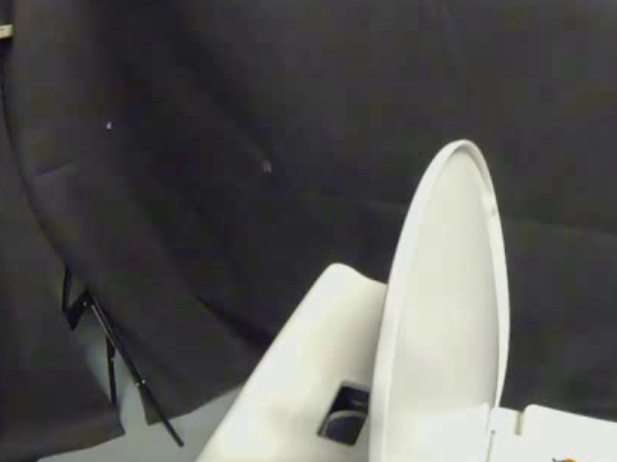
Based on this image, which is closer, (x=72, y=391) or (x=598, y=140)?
(x=598, y=140)

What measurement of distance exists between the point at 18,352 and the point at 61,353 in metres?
0.105

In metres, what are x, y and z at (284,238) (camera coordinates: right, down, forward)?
(-0.039, 0.013, 0.794)

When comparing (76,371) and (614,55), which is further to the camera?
(76,371)

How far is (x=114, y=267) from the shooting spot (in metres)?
0.900

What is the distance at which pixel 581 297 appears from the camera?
0.684 meters

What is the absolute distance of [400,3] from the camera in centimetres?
54.5

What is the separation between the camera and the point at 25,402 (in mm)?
958

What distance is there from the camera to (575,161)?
1.897 ft

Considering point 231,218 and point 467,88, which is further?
point 231,218

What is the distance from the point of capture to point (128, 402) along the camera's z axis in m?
1.112

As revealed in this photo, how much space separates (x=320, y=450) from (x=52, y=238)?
2.428 ft

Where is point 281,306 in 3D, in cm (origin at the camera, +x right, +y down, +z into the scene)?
(-5.2, 15.4, 88.6)

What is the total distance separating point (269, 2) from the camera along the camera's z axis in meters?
0.591

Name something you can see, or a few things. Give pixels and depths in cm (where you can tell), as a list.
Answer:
- lid (441,321)
- wall (510,170): 61.8 cm

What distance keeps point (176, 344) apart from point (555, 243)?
76.3 centimetres

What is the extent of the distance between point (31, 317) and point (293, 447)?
0.839 meters

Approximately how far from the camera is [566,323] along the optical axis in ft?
2.360
